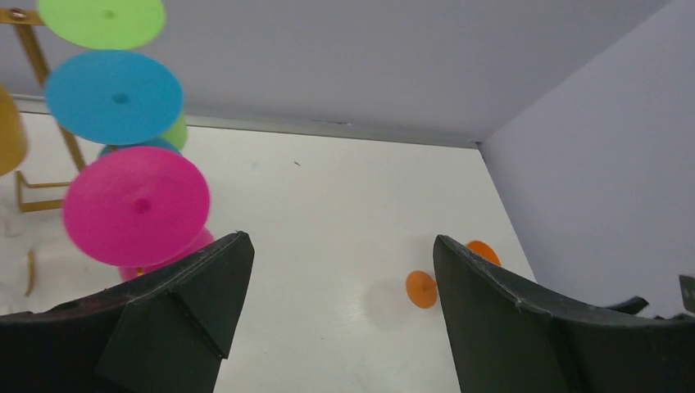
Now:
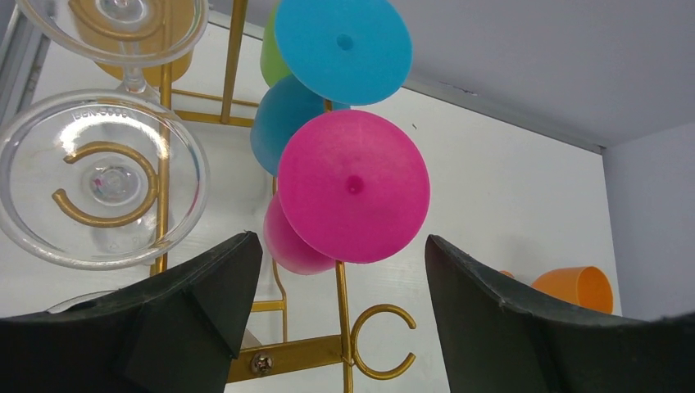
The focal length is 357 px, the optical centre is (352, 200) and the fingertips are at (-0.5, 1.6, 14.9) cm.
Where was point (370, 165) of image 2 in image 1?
[154, 188]
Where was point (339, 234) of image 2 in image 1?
[131, 246]
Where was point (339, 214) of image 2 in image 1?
[130, 231]
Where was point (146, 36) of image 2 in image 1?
out of view
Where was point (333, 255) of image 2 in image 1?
[125, 263]
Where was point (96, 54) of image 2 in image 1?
out of view
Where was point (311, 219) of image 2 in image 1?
[101, 240]
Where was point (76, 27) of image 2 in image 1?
out of view
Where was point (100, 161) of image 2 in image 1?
out of view
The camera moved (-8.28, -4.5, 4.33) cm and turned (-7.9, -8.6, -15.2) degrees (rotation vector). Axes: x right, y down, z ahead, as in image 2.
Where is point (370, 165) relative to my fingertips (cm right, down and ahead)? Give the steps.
In image 1: (154, 188)
Lens distortion: small
Corrected for the turn = (154, 188) rotated by (7.9, 8.6, 15.2) degrees = (231, 98)
Parallax in x = 231 - 370 = -139 px
Pixels from centre = 231 - 352 = -121 px
Depth = (focal length * move right - pixels from centre * move ahead) / parallax = (357 * (-8.28) - (-121) * 4.33) / (-139) = (-2955.96 - (-523.93)) / (-139) = -2432.03 / (-139) = 17.5 cm
Right of the camera = (x - centre x) * depth / focal length = (370 - 352) * 17.5 / 357 = 0.9 cm
Down from the camera = (y - centre y) * depth / focal length = (165 - 200) * 17.5 / 357 = -1.7 cm
Offset = (right, down, depth) - fingertips = (0.9, -1.7, 17.5) - (-0.5, 1.6, 14.9) = (1.4, -3.3, 2.6) cm
Is that point where the fingertips would close? no
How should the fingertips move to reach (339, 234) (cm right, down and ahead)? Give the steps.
In image 1: (131, 246)
Lens distortion: small
Corrected for the turn = (131, 246) rotated by (7.9, 8.6, 15.2) degrees = (201, 147)
Parallax in x = 201 - 339 = -138 px
Pixels from centre = 201 - 352 = -151 px
Depth = (focal length * move right - pixels from centre * move ahead) / parallax = (357 * (-8.28) - (-151) * 4.33) / (-138) = (-2955.96 - (-653.83)) / (-138) = -2302.13 / (-138) = 16.7 cm
Right of the camera = (x - centre x) * depth / focal length = (339 - 352) * 16.7 / 357 = -0.6 cm
Down from the camera = (y - centre y) * depth / focal length = (234 - 200) * 16.7 / 357 = 1.6 cm
Offset = (right, down, depth) - fingertips = (-0.6, 1.6, 16.7) - (-0.5, 1.6, 14.9) = (-0.1, 0.0, 1.8) cm
Is that point where the fingertips would close? maybe
